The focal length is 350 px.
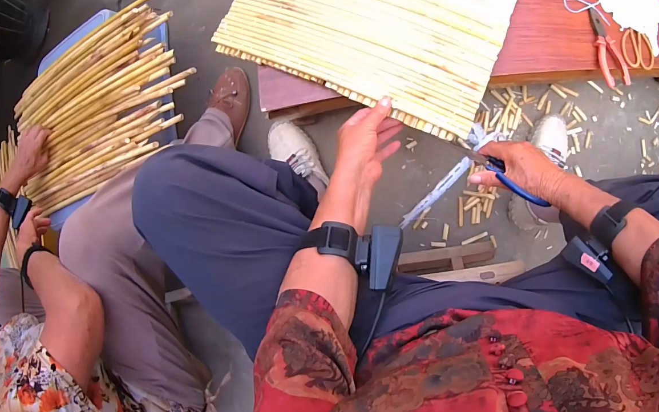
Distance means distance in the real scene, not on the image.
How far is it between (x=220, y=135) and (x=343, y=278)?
42.8 centimetres

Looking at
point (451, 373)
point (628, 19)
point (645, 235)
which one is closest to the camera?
point (451, 373)

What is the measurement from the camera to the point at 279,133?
682 mm

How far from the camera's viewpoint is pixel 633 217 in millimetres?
270

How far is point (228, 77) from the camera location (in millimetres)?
703

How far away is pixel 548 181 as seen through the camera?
1.196 ft

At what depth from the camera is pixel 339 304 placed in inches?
12.85

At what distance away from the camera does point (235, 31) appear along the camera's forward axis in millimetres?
493

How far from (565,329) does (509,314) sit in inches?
2.07

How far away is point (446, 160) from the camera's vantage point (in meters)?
0.66

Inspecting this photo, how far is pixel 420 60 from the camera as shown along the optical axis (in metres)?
0.43

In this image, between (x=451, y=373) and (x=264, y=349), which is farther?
(x=264, y=349)

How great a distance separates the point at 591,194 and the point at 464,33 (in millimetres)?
277

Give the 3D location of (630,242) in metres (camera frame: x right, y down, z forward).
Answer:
(0.310, 0.045, 0.266)

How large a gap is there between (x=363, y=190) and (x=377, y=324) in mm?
149

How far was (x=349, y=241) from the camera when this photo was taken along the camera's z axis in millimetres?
351

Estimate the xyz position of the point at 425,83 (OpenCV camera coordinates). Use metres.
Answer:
(0.123, -0.161, 0.430)

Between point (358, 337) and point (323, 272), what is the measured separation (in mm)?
89

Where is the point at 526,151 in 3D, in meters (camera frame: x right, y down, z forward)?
(0.244, -0.067, 0.386)

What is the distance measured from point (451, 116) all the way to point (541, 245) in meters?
0.40

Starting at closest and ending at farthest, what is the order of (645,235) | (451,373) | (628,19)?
(451,373) → (645,235) → (628,19)

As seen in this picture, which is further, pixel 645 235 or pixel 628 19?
pixel 628 19
